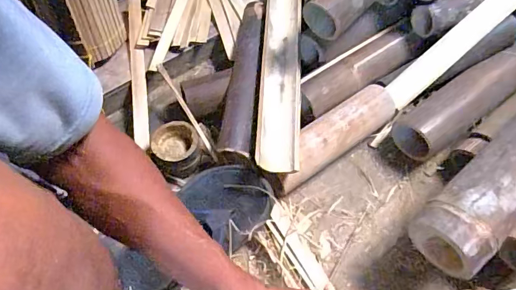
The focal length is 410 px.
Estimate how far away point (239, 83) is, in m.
0.706
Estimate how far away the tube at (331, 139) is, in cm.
66.3
